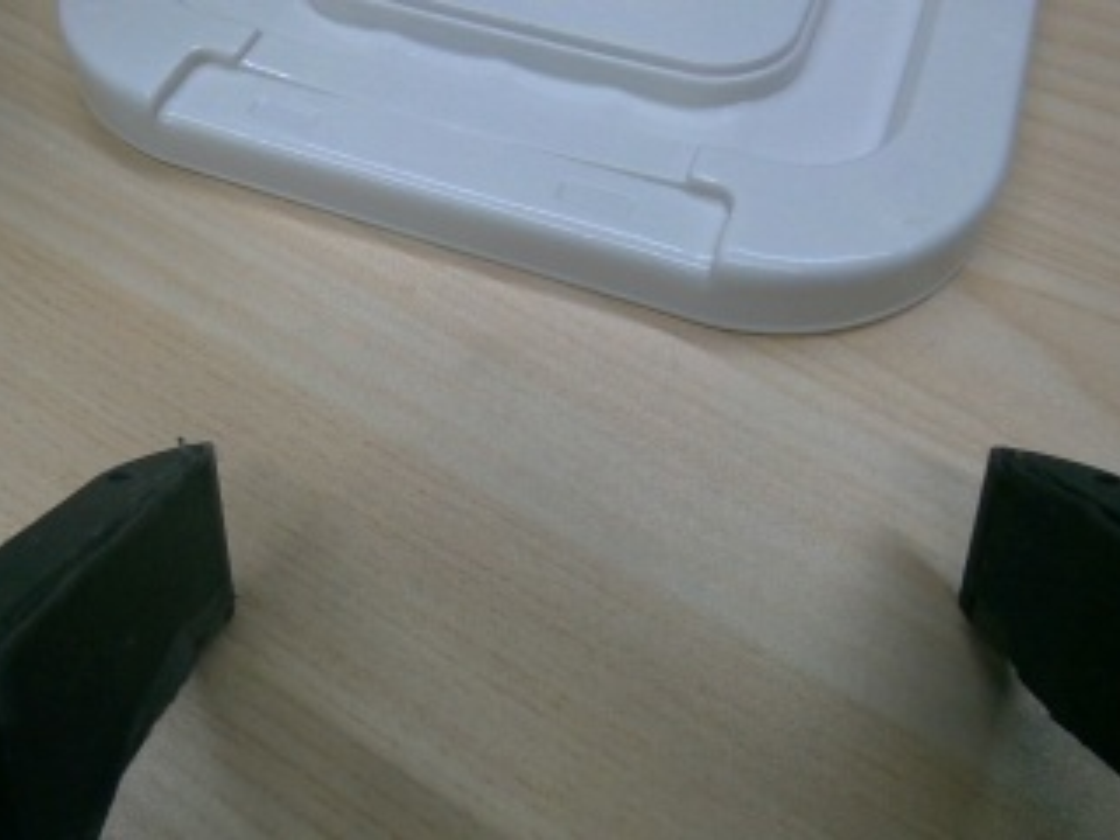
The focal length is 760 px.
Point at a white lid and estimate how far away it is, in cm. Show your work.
Position in the image: (575, 120)
Endpoints: (183, 166), (1006, 166)
Apparent span = 1006 - 183 = 823 px
True span ~ 13.1 cm
Distance from the camera = focal length * true span / apparent span = 760 * 13.1 / 823 = 12.1 cm
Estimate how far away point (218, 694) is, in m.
0.091
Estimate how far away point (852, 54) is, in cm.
13.4
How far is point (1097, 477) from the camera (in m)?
0.071
